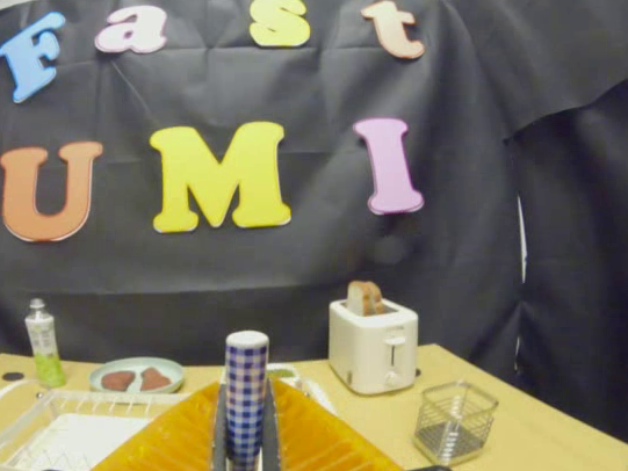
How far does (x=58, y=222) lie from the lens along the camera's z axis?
0.789 meters

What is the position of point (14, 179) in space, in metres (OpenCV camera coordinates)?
(-0.792, -0.179, 0.755)

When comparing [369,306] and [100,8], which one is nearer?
[369,306]

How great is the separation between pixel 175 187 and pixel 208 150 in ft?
0.453

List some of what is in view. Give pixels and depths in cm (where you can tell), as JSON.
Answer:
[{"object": "green bottle", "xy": [44, 343], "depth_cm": 55.5}, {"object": "teal dish", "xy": [137, 375], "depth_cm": 68.0}, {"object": "orange ribbed plate", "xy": [319, 448]}, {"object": "white dish rack", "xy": [38, 434], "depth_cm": 35.5}, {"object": "spoon", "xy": [246, 367], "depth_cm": 10.7}, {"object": "small wire basket", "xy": [454, 420]}]

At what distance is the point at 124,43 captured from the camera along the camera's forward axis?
0.846 m

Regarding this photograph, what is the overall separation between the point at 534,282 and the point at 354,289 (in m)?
0.635

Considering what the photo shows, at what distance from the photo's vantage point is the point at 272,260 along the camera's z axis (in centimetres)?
91.9

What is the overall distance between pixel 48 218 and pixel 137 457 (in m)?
0.957

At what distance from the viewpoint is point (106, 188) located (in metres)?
0.830

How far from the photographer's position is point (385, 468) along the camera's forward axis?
74 millimetres

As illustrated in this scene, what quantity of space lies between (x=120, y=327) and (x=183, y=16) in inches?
41.20

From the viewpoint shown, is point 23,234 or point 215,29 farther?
point 215,29

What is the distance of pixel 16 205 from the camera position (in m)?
0.755

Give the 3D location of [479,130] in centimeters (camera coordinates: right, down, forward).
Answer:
(53.7, -36.9, 105.3)

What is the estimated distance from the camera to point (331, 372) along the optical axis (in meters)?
0.753

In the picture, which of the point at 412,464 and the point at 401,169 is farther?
the point at 401,169

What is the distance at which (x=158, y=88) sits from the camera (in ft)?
2.863
